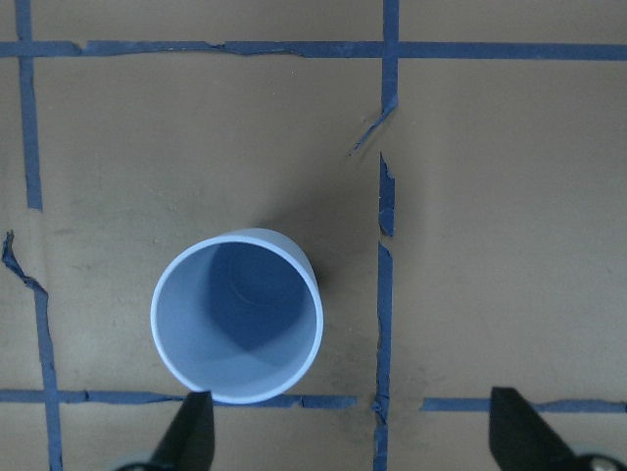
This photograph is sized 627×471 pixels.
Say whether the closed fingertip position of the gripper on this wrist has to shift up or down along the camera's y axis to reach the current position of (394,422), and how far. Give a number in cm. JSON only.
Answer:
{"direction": "down", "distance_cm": 7.4}

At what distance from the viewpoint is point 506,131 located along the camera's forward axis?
29.0 cm

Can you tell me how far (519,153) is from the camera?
0.29 m

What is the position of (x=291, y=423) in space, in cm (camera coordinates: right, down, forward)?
(-2.0, 13.6, 32.2)

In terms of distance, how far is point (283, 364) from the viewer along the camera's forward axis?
0.23 metres

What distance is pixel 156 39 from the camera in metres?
0.29

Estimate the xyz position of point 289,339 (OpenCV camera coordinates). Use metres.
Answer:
(-0.017, 0.062, 0.263)

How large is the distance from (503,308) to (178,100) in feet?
0.84

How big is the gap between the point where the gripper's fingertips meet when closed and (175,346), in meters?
0.10

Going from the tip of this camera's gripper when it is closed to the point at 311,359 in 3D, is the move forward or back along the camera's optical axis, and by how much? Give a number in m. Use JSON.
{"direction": "forward", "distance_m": 0.049}

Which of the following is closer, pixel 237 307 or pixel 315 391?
pixel 237 307

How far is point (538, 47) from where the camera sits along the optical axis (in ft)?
0.93

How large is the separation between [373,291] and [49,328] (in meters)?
0.23

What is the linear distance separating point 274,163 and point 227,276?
0.08m

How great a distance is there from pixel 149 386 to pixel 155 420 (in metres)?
0.03

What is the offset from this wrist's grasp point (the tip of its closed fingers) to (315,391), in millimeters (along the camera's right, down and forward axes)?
(-13, 51, 159)

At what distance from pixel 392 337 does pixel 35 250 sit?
251 mm

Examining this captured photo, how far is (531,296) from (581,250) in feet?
0.15

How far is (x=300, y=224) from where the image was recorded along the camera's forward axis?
0.30 metres

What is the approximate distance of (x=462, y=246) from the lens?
0.30 metres

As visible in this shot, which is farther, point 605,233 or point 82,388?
point 82,388

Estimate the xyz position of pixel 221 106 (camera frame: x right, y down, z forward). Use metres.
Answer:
(-0.063, -0.081, 0.292)

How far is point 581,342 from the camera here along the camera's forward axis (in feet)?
1.01

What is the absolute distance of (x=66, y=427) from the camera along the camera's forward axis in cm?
32.6

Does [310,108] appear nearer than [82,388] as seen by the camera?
Yes
